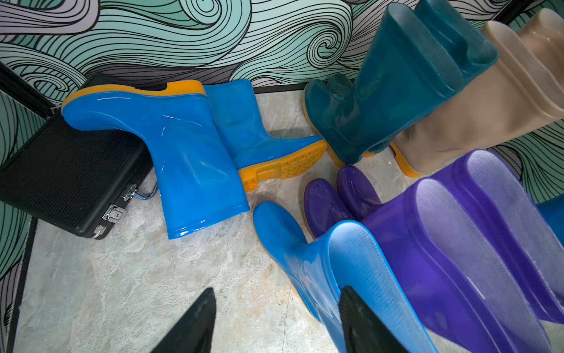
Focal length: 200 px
| the blue boot at (167, 116) L/R | Left. |
| tool tip to the dark teal boot at (410, 75) | 13 inches. |
| the blue boot at (167, 116) depth value | 15 inches. |
| TCP vertical move in camera frame for the blue boot at (167, 116) | Up. |
